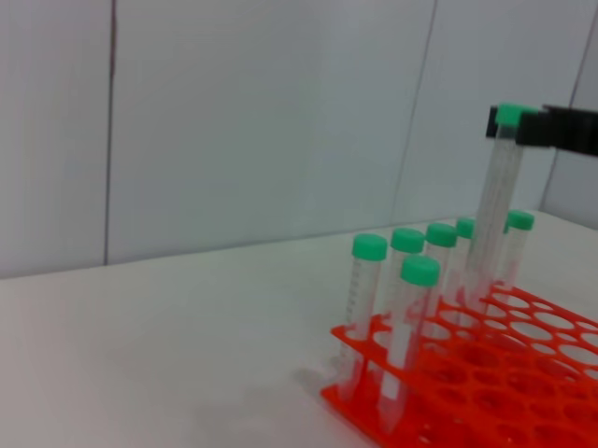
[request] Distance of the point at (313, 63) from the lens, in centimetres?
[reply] 59.9 centimetres
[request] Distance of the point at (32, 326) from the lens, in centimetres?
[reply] 41.8 centimetres
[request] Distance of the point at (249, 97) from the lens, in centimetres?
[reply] 56.8 centimetres
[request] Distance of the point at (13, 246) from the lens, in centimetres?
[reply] 48.4 centimetres
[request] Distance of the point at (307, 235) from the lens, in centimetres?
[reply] 68.9 centimetres
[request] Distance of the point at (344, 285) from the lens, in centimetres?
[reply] 57.2 centimetres
